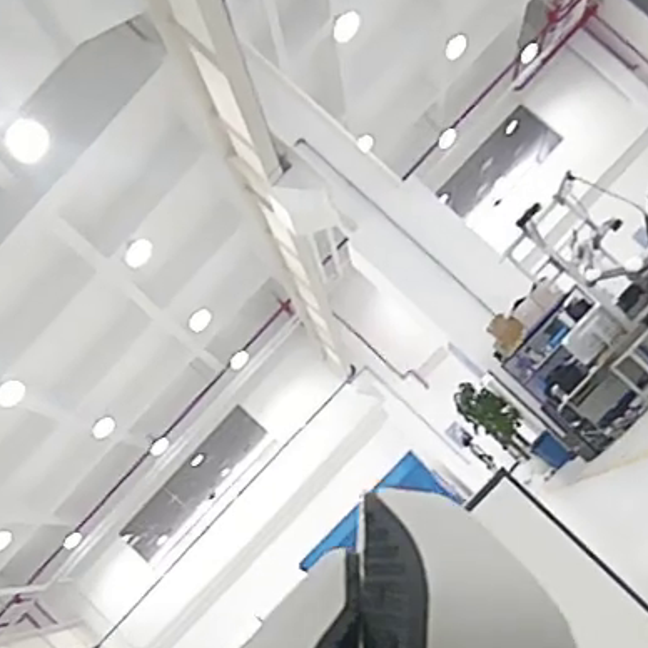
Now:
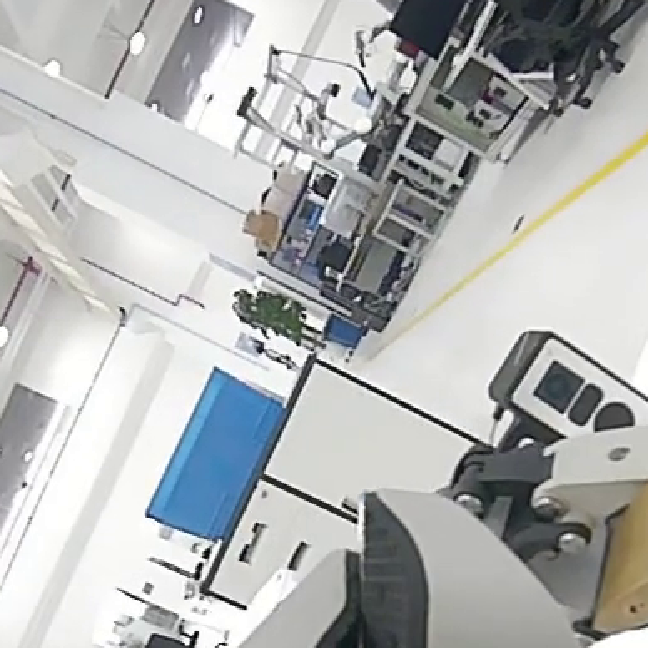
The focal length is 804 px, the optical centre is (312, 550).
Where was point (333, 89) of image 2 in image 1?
[615, 224]
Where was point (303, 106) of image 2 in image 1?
[581, 232]
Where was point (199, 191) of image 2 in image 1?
[459, 283]
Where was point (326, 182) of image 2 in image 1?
[580, 307]
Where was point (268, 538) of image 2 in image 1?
hidden
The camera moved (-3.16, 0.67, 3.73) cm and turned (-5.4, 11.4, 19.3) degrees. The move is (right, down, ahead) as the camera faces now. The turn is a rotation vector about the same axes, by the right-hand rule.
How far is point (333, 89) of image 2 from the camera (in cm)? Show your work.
Same point in image 1: (615, 224)
Lens distortion: too large to triangulate
Estimated depth ≈ 575.1 cm
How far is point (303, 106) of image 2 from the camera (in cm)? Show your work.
Same point in image 1: (581, 232)
Lens distortion: too large to triangulate
Estimated depth ≈ 592.4 cm
